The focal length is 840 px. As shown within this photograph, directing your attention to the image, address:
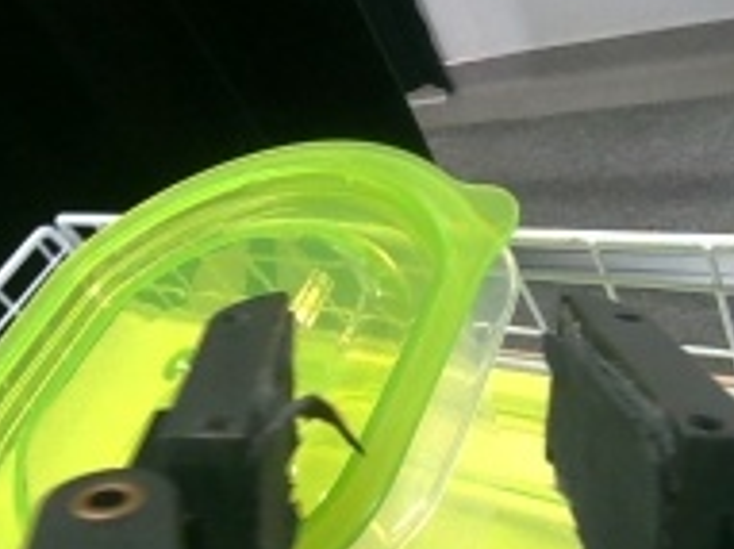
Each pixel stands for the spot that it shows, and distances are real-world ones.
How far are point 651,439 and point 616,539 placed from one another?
1.4cm

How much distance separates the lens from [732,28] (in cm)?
167.8

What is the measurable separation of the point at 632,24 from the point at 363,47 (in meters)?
0.60

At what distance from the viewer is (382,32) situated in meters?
1.93

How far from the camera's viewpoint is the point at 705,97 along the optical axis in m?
1.65

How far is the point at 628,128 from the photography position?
168.3 centimetres

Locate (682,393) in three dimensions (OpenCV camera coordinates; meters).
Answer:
(0.030, 0.011, 0.079)

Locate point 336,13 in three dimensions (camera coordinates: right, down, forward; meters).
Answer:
(-0.057, -0.473, 1.539)

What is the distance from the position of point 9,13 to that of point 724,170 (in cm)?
121.4

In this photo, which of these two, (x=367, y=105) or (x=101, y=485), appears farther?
(x=367, y=105)

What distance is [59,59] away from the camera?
1333 mm

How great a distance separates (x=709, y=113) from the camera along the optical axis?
63.44 inches

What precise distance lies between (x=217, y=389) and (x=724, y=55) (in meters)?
1.83

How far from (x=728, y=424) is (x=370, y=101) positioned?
1.62m

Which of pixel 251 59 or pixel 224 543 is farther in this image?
pixel 251 59

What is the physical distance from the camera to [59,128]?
134.3cm

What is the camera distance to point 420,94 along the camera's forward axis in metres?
2.07

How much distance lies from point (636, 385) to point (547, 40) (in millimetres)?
1918

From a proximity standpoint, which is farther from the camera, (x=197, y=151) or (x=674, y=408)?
(x=197, y=151)

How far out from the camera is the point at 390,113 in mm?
1667

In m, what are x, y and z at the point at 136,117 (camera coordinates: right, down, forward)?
(-0.402, -0.273, 1.460)
